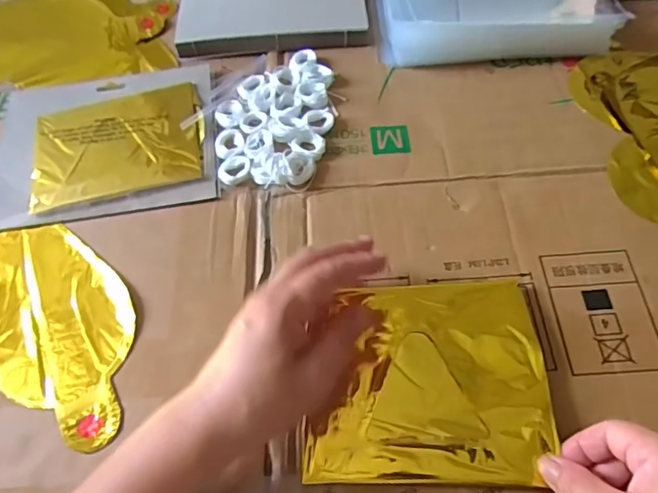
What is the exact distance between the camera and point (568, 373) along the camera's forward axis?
1.099 feet

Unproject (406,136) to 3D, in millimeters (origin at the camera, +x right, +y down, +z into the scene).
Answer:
(69, -98, 447)

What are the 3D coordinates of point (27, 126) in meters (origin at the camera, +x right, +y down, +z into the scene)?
(-0.284, -0.113, 0.472)

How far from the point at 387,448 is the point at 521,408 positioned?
3.47 inches

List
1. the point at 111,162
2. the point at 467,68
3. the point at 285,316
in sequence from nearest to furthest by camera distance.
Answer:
the point at 285,316, the point at 111,162, the point at 467,68

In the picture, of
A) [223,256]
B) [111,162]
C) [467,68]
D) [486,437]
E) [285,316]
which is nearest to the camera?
[285,316]

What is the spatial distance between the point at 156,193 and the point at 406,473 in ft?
0.962

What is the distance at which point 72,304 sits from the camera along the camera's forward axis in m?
0.373

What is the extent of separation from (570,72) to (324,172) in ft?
0.859

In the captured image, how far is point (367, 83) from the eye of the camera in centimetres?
48.6

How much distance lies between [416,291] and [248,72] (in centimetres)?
29.4

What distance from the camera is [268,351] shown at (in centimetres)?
26.8

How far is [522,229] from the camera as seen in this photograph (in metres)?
0.388

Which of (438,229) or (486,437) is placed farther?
(438,229)

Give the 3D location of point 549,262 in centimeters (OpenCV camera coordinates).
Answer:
(16.5, 1.2, 37.5)

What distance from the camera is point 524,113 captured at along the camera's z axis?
453 millimetres

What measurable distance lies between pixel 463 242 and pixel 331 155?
0.451 ft

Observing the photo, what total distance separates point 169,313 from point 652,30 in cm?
53.2

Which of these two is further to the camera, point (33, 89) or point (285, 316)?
point (33, 89)

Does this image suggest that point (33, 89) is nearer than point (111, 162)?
No

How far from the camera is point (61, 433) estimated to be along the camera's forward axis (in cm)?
32.8

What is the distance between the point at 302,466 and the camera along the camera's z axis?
314 mm

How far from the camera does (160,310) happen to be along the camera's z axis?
37.2cm
